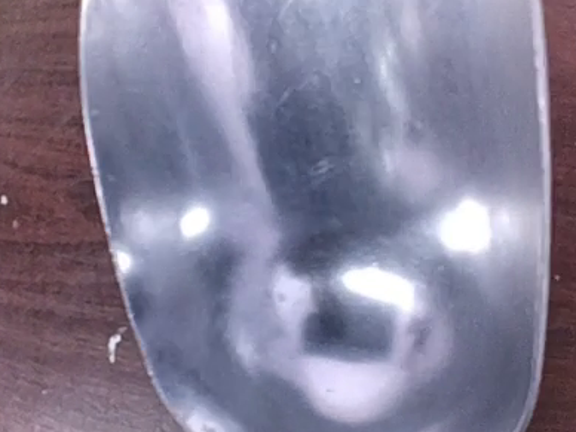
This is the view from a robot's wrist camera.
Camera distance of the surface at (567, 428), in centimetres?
Close to 8.7 cm.
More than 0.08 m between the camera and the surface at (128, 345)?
Yes
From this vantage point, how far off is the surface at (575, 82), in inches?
Its depth is about 3.8 in.
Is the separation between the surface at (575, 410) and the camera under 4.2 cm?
No
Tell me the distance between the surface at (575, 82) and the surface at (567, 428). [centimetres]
About 7.6 cm apart.
